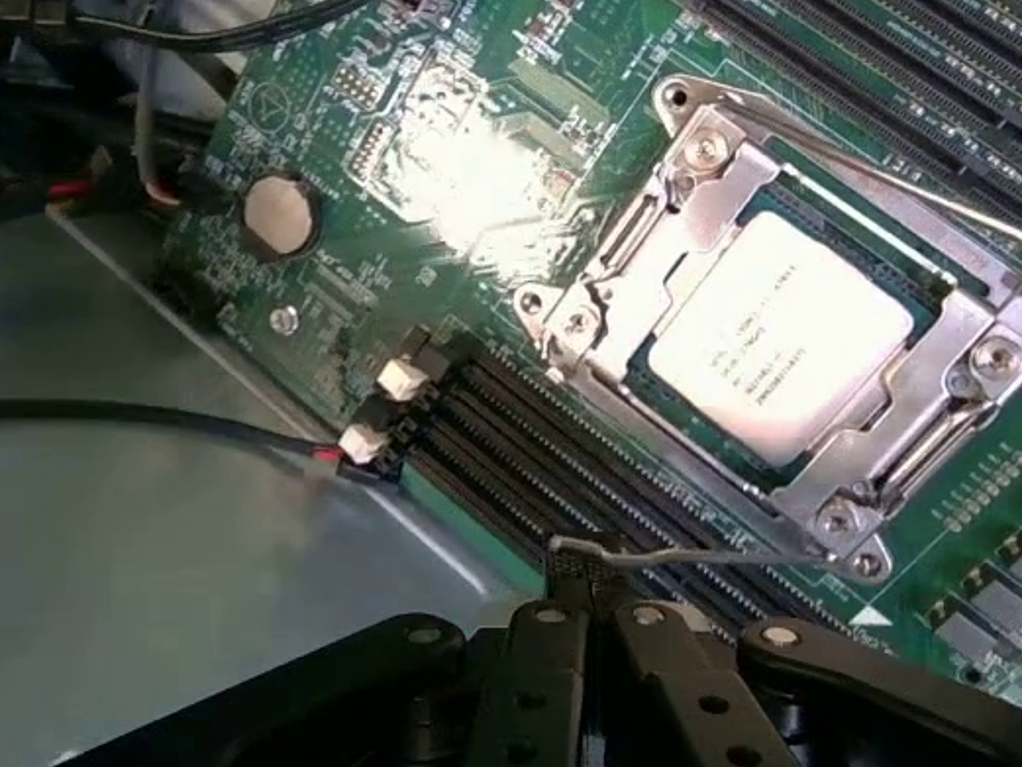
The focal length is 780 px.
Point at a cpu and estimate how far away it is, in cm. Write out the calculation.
Pixel: (779, 332)
Edge pixels: (708, 417), (845, 261)
Span in the image = √((845 − 708)² + (417 − 261)²) = 208 px
Actual span ≈ 4.2 cm
Distance = focal length × actual span / span in the image = 780 × 4.2 / 208 = 15.8 cm
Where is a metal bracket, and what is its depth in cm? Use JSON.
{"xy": [966, 361], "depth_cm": 14.9}
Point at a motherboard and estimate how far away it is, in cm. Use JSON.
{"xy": [485, 175], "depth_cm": 17.8}
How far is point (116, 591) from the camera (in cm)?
13.6
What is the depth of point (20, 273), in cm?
18.7
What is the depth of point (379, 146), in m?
0.186
